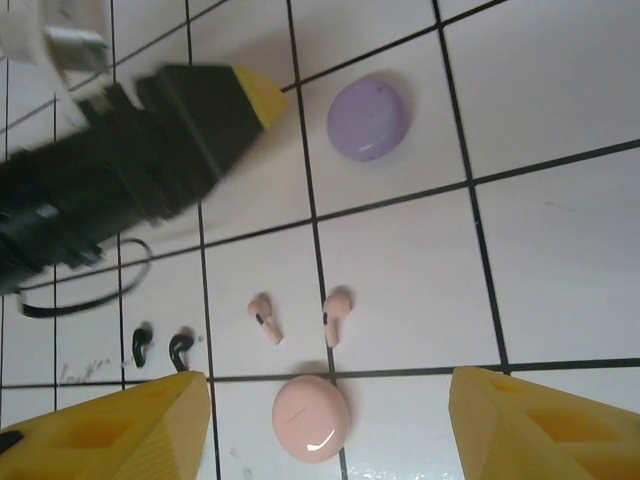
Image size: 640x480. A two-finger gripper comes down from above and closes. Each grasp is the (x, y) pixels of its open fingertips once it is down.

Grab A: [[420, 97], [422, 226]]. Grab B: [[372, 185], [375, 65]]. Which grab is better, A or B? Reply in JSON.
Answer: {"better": "B", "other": "slips"}

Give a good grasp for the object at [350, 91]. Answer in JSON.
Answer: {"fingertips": [[329, 166], [412, 81]]}

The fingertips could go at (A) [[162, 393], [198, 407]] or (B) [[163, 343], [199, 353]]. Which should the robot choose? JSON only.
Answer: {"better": "B", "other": "misses"}

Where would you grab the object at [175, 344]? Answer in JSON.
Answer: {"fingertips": [[167, 342], [195, 352]]}

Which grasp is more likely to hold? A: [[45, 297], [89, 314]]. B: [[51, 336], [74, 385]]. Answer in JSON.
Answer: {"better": "A", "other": "misses"}

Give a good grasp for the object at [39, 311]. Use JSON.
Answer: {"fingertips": [[63, 327], [68, 292]]}

